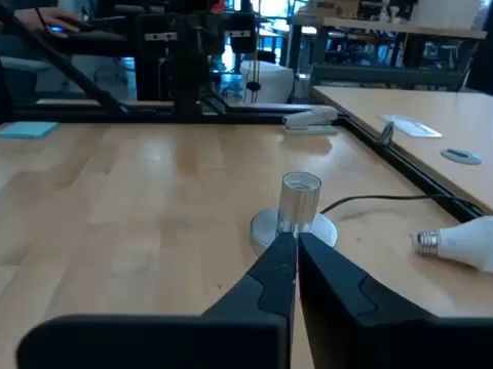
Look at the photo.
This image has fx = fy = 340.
The along-axis distance from the fingertips to the lightbulb at pixel [486, 242] works out to 8.0 in.
Compared with the fingertips, the silver socket disc at pixel [264, 220] sits off to the side by 0.3 in left.
To aim the arm at the lightbulb at pixel [486, 242], jog it 8.7 in right and 4.7 in down.
Along the gripper's pointing direction, the silver socket disc at pixel [264, 220] lies ahead of the fingertips by 10.1 in.
